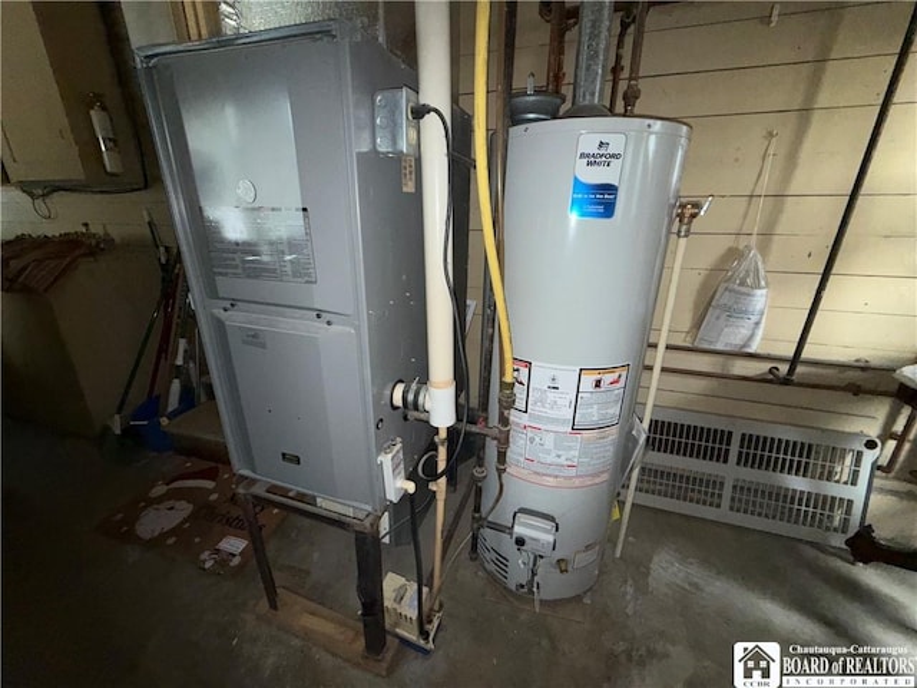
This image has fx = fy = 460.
Query: Tell me the actual length of the white pvc pipe seen at (652,387). Give it in centimetres.
Result: about 99 cm
Query: Tell me the actual length of the bradford white water heater seen at (578,337). Give it in centimetres.
Result: about 129 cm
Query: Tell me the actual length of the white plastic bag hanging seen at (740,293). Give it in centimetres.
Result: about 79 cm
Query: Find the depth of the white plastic bag hanging seen at (740,293). Give it in centimetres.
Result: about 159 cm
Query: Would you mind estimating how wide the white plastic bag hanging seen at (740,293) is (centimetres)?
Result: about 18 cm
